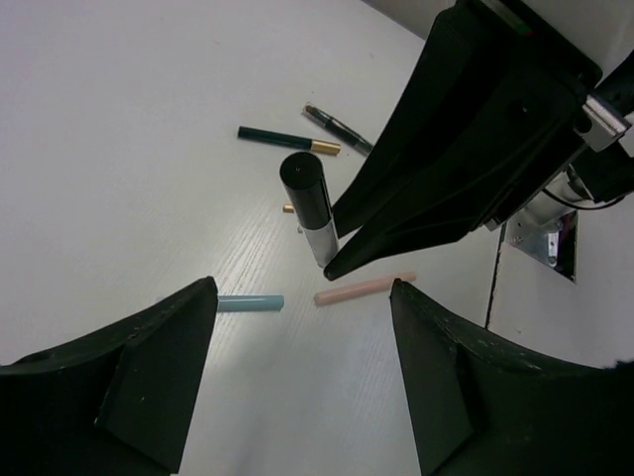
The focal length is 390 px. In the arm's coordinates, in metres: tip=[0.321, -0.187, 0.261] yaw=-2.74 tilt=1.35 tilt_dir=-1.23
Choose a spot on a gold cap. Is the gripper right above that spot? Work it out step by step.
Gold cap: pixel (320, 146)
Going straight down, the gripper lands at: (241, 375)
Error right in the picture ≈ 0.076 m
Error up in the picture ≈ 0.283 m
Picture right, in the arm's axes = (cos(yaw), sin(yaw)) = (cos(-2.74), sin(-2.74)) = (-0.920, -0.391)
Picture up, in the arm's axes = (-sin(yaw), cos(yaw)) = (0.391, -0.920)
Move = error right × picture right + error up × picture up = 0.076 × (-0.920, -0.391) + 0.283 × (0.391, -0.920) = (0.041, -0.290) m
Target = tip + move = (0.321, -0.187) + (0.041, -0.290) = (0.362, -0.477) m
Distance to move = √(0.041² + (-0.290)²) = 0.293 m
Lined up (within 0.02 m)? 0.293 ≥ 0.02, so no
